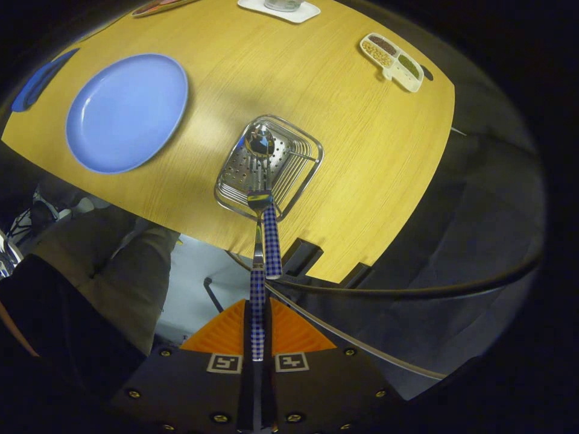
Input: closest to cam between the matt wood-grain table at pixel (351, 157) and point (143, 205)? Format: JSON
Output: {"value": "point (143, 205)"}
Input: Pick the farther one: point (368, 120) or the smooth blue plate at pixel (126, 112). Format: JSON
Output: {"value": "point (368, 120)"}
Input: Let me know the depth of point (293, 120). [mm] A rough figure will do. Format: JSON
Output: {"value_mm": 240}
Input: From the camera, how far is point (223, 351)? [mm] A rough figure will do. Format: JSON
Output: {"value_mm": 68}
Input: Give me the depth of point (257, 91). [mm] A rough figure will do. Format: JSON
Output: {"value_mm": 209}
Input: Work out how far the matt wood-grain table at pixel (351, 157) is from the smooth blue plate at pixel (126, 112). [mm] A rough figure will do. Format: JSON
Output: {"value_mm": 339}
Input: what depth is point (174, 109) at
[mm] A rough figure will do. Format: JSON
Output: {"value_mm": 180}
